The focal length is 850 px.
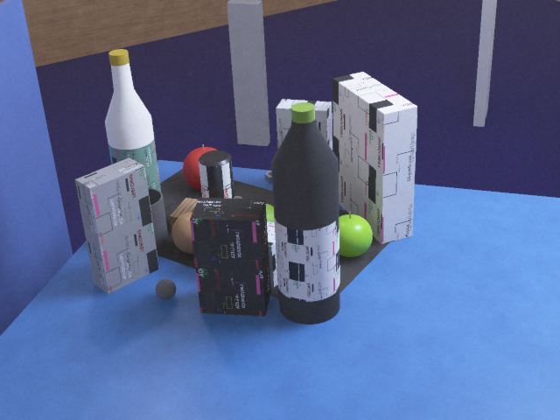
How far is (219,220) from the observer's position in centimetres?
113.7

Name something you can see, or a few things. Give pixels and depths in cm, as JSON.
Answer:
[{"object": "box", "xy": [118, 224], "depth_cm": 123.8}, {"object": "ball", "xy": [165, 289], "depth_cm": 123.6}]

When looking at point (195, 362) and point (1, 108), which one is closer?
point (195, 362)

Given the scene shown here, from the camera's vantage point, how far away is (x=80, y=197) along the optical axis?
1214 millimetres

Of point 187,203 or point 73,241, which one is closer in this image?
point 187,203

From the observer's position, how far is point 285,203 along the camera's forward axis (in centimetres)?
110.1

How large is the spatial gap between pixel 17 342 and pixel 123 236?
214mm

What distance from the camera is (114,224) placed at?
1.233 meters

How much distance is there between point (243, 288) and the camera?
1.189 meters

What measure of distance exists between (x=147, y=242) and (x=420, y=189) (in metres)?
0.510

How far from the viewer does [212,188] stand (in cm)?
136.1

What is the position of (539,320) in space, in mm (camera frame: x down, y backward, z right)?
(152, -1176, 356)

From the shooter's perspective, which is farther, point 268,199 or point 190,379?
point 268,199

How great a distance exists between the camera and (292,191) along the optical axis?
42.75 inches

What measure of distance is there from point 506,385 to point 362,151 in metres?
0.441

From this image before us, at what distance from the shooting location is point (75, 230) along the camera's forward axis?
290.5cm

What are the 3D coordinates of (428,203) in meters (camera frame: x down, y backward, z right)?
(-0.011, -1.467, 0.255)

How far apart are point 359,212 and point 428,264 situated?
0.161 metres
